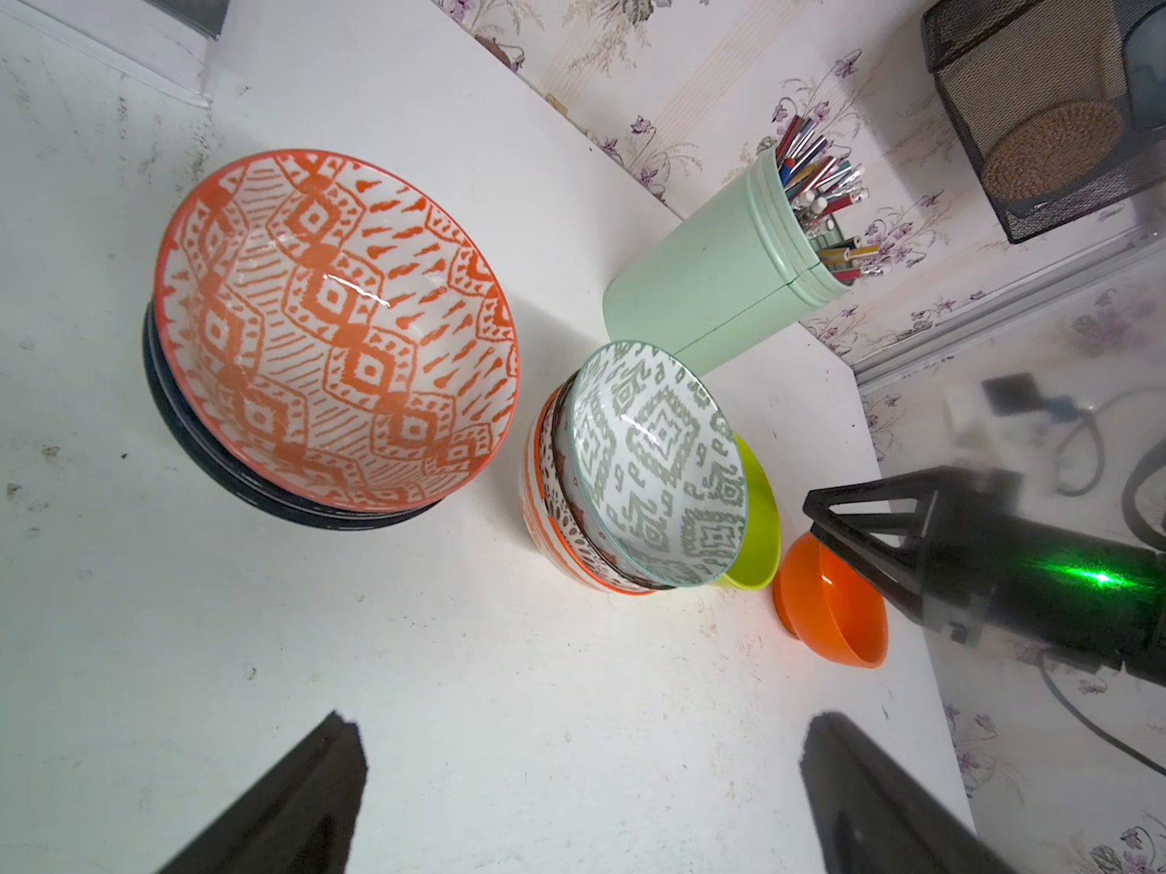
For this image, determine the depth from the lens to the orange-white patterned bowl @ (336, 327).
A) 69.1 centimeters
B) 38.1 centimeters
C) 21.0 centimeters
C
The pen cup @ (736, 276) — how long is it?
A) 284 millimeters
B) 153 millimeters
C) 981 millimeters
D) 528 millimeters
B
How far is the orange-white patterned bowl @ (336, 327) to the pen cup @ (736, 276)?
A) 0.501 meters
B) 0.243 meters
B
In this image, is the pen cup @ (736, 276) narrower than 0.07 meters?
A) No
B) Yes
A
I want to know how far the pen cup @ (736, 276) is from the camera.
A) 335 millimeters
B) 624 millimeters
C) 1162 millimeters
A
